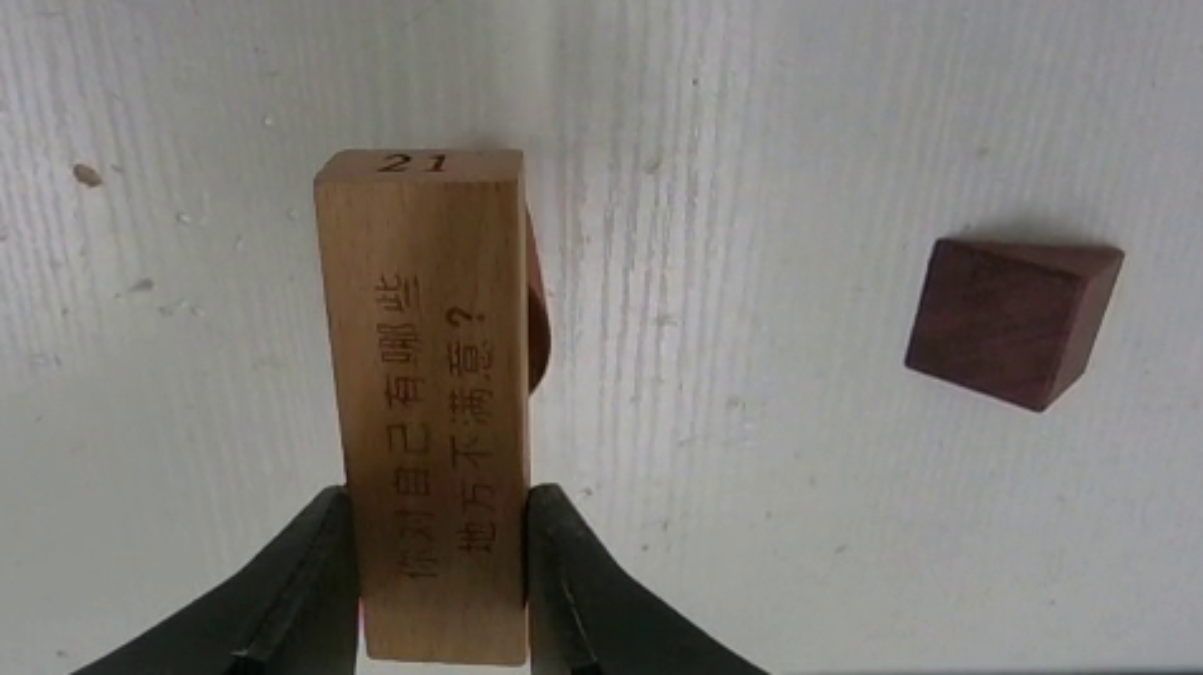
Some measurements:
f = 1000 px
**Looking at this photo, what's the depth of the dark block (meters)? Roughly is fine.**
about 0.20 m

**Does the dark block measure less than 0.047 m from side to side?**
yes

